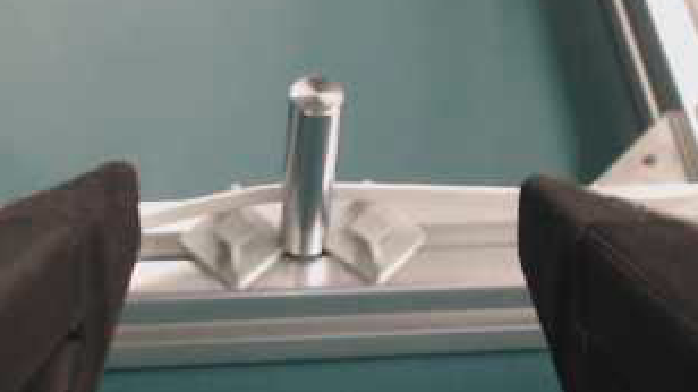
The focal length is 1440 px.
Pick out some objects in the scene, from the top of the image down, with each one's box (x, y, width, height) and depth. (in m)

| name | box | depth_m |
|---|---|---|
| metal peg | [281, 77, 63, 181] | 0.317 |
| white cable | [141, 184, 142, 47] | 0.358 |

